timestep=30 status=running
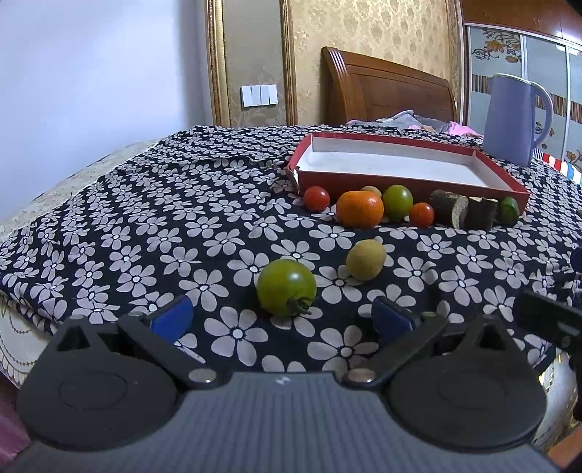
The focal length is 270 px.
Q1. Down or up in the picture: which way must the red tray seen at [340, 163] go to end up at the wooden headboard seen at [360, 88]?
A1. up

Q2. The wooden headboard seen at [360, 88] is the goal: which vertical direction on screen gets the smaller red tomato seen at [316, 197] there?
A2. up

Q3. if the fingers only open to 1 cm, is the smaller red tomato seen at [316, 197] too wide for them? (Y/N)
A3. Y

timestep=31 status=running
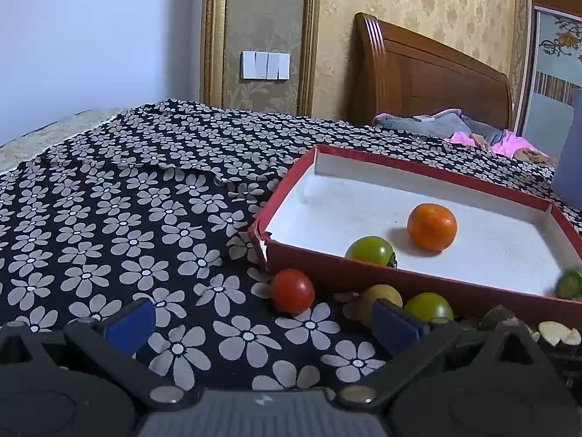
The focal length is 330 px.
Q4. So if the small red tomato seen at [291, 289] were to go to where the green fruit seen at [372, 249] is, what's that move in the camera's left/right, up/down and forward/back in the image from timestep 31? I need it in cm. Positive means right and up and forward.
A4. [+5.3, +2.2, +1.2]

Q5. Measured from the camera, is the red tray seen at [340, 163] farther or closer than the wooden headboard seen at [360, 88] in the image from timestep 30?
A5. closer

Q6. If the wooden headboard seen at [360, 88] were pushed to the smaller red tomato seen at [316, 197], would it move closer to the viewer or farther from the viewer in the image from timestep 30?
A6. closer

